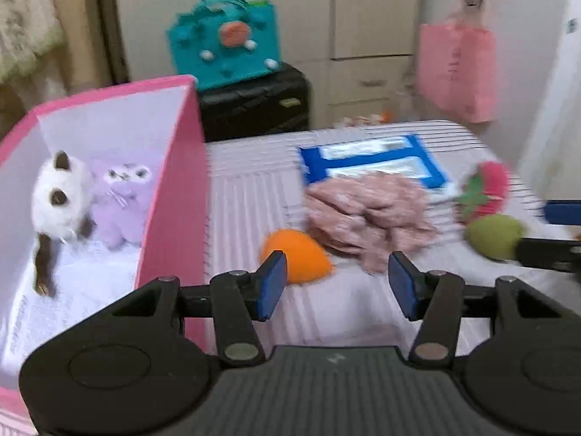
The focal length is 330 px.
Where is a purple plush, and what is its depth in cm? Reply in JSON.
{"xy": [126, 178], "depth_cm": 26.7}
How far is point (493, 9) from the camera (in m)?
0.756
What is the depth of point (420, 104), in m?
1.191
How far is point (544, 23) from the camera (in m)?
0.598
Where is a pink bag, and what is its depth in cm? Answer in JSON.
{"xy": [456, 70], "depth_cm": 89.4}
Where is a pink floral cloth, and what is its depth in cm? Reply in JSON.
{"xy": [369, 217], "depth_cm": 23.9}
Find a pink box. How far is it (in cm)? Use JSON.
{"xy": [155, 113], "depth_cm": 28.8}
